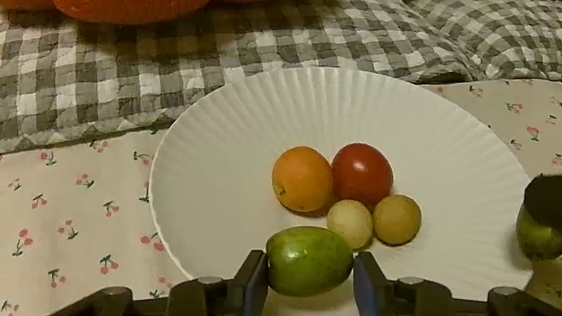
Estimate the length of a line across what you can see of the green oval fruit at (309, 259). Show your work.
Real span: about 2.4 cm
Edges: (307, 226), (312, 295)
Span in the image = sqrt((312 - 307)^2 + (295 - 226)^2) = 69 px
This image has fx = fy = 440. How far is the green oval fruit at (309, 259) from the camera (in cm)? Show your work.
Distance = focal length * real span / span in the image = 440 * 2.4 / 69 = 15.3 cm
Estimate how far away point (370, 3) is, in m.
0.408
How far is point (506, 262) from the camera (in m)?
0.197
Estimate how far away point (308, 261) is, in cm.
14.4
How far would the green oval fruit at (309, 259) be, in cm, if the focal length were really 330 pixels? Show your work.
Distance = focal length * real span / span in the image = 330 * 2.4 / 69 = 11.5 cm
